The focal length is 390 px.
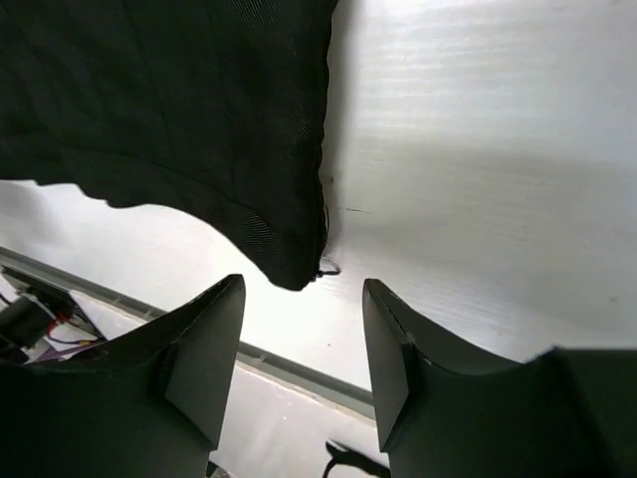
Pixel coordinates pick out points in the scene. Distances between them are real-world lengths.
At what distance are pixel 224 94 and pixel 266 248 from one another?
0.241 ft

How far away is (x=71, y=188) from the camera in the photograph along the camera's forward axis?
0.958ft

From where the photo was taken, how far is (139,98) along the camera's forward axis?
182 mm

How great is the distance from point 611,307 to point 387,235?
0.09 metres

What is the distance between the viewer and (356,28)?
0.13 meters

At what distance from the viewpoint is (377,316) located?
103 mm

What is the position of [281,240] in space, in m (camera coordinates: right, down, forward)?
(-0.018, -0.002, 0.186)

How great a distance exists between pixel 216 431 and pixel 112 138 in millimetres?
181

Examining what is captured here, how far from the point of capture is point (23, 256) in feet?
1.52

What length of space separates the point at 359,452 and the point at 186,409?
0.29 m

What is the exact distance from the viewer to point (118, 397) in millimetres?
48

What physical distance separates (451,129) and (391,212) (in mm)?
45

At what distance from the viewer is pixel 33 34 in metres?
0.19

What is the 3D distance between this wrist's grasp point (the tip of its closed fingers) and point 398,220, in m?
0.05

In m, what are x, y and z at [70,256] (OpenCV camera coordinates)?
(-0.248, 0.011, 0.386)

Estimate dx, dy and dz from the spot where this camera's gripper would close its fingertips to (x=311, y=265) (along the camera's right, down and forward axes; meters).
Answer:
(0.002, -0.006, 0.046)

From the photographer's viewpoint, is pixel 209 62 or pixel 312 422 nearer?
pixel 209 62

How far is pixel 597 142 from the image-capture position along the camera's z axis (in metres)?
0.12

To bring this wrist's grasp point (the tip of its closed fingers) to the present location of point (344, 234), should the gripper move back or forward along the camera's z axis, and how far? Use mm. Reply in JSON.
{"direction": "forward", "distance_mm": 40}

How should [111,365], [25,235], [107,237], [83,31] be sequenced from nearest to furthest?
1. [111,365]
2. [83,31]
3. [107,237]
4. [25,235]

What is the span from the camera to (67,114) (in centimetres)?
22.0

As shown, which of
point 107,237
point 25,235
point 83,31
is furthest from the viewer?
point 25,235

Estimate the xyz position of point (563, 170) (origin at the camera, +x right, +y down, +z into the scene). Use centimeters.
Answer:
(7.9, -2.4, 12.5)

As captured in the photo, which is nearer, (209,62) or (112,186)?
(209,62)

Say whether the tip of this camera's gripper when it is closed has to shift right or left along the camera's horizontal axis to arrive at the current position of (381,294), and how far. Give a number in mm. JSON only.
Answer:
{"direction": "right", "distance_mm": 26}

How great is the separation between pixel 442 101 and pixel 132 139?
15.8 cm
